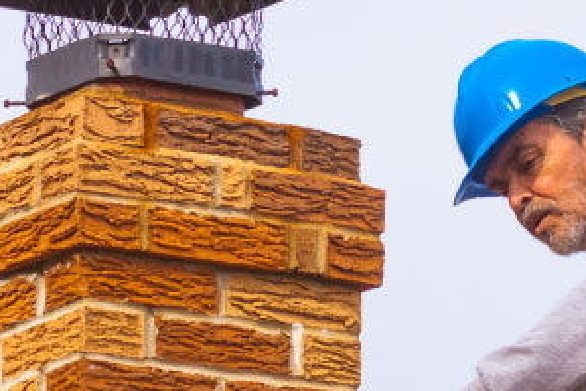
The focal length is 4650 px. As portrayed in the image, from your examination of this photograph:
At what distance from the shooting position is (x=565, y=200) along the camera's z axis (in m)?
10.5

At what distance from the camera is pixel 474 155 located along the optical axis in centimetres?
1055

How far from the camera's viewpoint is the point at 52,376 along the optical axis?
9543 mm

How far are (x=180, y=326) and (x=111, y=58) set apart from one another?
0.67 m

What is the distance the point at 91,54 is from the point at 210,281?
2.00ft

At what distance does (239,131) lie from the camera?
9.90 metres

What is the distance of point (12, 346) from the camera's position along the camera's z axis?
32.2 ft

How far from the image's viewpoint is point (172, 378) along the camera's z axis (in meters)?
9.54

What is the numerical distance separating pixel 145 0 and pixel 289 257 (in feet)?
2.72

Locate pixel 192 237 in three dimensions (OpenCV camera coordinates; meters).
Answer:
(-0.21, 0.09, 9.63)

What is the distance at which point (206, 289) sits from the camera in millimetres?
9677

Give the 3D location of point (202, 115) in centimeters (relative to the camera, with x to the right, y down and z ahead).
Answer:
(-19, -17, 984)

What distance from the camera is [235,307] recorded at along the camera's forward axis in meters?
9.72

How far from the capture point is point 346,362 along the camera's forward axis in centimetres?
992

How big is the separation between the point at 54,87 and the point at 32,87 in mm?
139

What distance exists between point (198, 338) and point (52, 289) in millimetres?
319

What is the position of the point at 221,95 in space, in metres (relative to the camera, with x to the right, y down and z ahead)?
(-0.15, -0.22, 10.17)

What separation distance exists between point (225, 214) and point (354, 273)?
1.23ft
